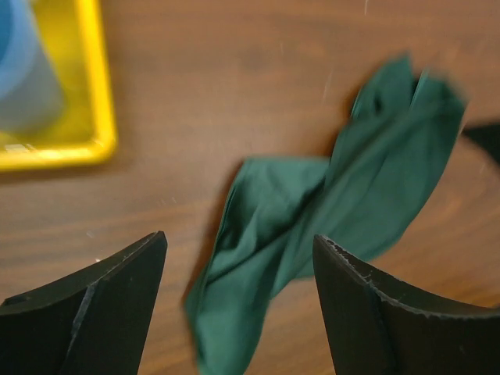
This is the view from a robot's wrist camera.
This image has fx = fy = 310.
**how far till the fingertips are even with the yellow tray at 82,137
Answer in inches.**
5.6 in.

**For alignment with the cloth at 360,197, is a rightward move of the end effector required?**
Yes.

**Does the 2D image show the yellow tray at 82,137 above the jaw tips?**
Yes.

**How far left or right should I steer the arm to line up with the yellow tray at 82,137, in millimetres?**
Left 150 mm.

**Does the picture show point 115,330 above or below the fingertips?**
Below.

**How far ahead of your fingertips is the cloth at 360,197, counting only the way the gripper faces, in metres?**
0.163 m.

